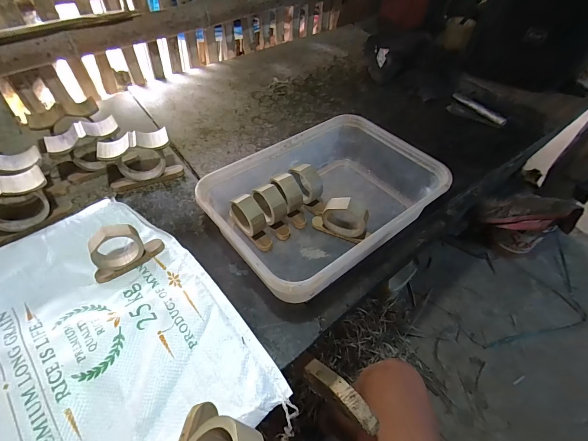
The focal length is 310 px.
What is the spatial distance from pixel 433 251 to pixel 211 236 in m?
0.957

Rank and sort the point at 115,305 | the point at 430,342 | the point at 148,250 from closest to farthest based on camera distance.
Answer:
1. the point at 115,305
2. the point at 148,250
3. the point at 430,342

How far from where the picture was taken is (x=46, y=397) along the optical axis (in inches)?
13.76

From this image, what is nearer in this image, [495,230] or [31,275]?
[31,275]

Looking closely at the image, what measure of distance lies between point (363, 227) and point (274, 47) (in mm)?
807

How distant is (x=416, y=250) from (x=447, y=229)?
0.865m

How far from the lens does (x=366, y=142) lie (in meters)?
0.616

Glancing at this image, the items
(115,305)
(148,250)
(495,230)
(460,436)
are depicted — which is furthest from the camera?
(495,230)

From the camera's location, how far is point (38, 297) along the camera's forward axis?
446mm

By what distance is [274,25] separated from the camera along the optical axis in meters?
1.010

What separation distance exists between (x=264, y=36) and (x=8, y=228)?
33.87 inches

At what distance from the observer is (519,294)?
111.4 cm

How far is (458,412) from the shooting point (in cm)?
88.0

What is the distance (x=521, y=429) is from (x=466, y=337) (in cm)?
25.8

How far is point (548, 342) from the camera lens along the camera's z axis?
3.288 feet

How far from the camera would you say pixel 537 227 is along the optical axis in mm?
1010

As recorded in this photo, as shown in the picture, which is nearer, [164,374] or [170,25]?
[164,374]

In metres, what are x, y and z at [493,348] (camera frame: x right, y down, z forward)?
(0.639, 0.408, 1.004)

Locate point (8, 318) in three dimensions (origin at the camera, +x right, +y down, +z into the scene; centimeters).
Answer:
(-38.5, 13.3, 42.4)

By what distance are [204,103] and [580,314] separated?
137.4 cm

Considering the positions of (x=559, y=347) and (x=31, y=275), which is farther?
(x=559, y=347)

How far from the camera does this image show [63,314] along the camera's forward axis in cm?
42.6

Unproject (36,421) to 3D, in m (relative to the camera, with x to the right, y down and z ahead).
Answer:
(-0.277, 0.216, 0.337)
